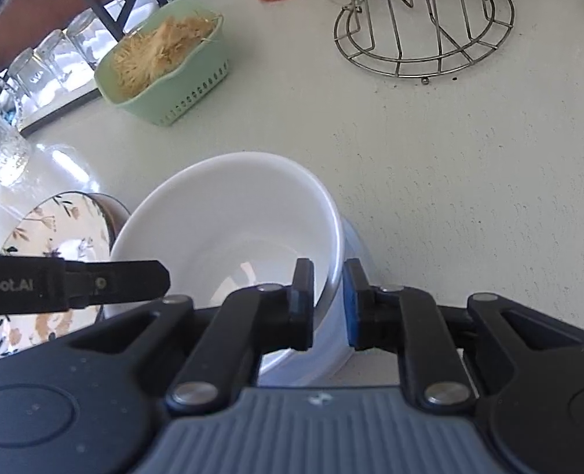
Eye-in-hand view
point (293, 100) range from camera = 36 centimetres
point (364, 337) range from camera = 10 centimetres
point (276, 320) range from camera = 10 centimetres
point (274, 332) range from camera = 10 centimetres
point (59, 66) range from camera = 51 centimetres
point (441, 444) range from camera = 5 centimetres
point (425, 199) depth from viewpoint = 27 centimetres
distance from point (364, 337) to point (59, 66) = 59 centimetres
